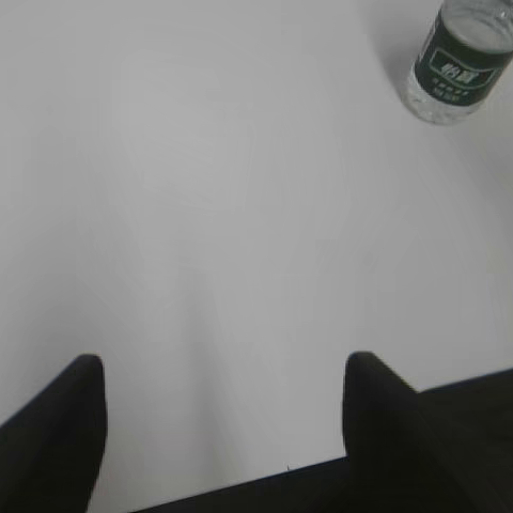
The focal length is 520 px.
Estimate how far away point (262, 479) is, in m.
0.312
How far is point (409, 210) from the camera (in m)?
0.381
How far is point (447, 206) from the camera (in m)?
0.381
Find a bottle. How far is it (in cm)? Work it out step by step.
Pixel: (461, 59)
Edges: (431, 23), (503, 71)
Apparent size = sqrt((503 - 431)^2 + (71 - 23)^2) = 87 px
True size: about 5.7 cm
Distance from the camera = focal length * true size / apparent size = 520 * 5.7 / 87 = 34.1 cm
